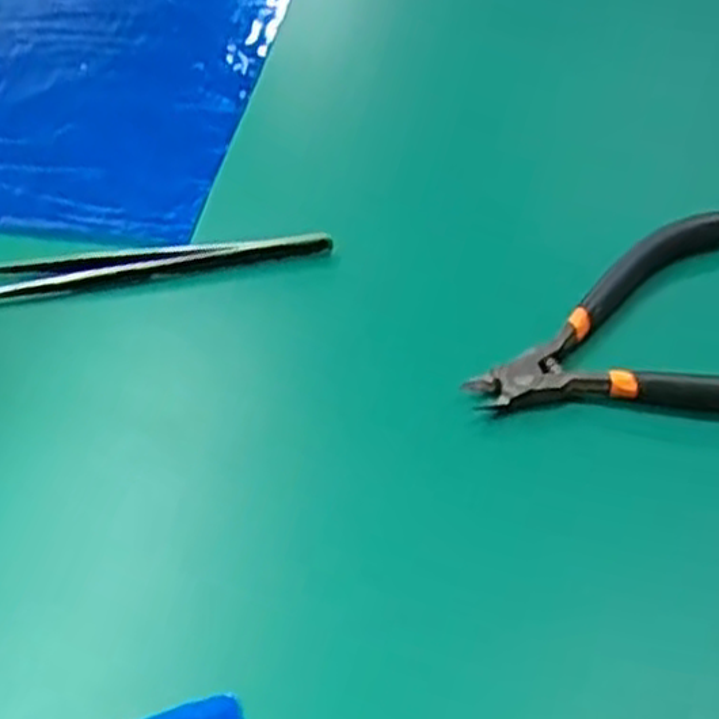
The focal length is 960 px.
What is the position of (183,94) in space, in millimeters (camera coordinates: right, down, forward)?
(-75, -113, 422)

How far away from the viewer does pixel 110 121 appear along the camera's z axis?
40.9cm

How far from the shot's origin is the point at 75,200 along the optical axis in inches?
14.72

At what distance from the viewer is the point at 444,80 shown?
58.6 cm

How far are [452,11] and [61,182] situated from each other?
0.975ft

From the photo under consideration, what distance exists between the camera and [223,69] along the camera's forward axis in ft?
1.42

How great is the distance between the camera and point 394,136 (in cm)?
69.1

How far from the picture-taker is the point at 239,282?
0.34 metres

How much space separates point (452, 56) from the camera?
0.57 metres

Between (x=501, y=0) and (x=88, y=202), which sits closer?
(x=88, y=202)

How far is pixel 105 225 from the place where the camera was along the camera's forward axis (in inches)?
14.26

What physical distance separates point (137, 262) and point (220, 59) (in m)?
0.14

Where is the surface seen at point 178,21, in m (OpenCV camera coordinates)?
(-0.085, -0.158, 0.464)

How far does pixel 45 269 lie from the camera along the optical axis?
342mm

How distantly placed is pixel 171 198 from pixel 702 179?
343 mm

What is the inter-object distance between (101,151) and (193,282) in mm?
92

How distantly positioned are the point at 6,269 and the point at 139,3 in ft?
0.62

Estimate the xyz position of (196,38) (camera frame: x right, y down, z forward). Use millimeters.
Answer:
(-75, -147, 456)

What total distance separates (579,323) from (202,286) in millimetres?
129
